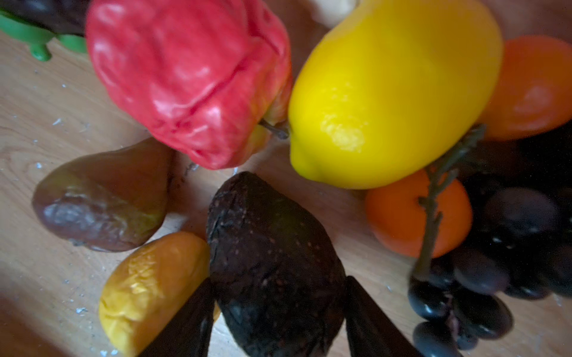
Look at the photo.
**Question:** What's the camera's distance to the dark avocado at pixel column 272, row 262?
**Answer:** 0.074 metres

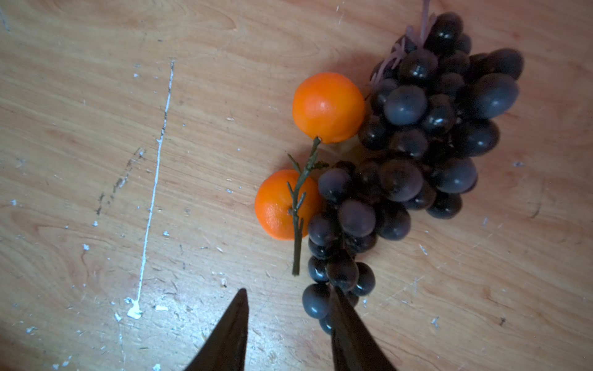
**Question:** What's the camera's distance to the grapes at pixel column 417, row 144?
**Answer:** 0.094 metres

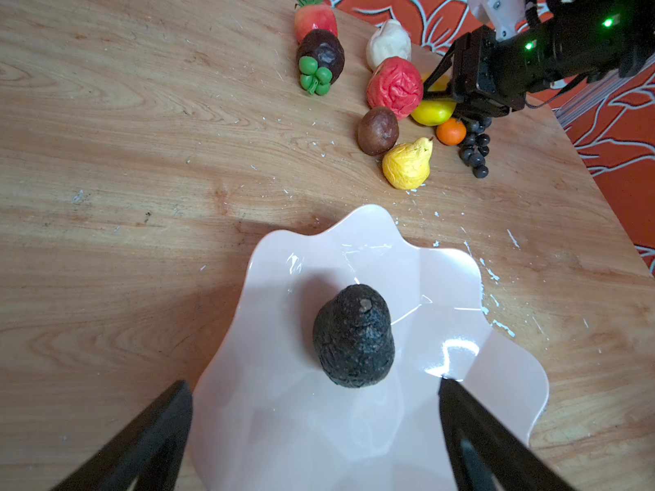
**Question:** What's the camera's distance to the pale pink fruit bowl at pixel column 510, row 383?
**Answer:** 0.232 metres

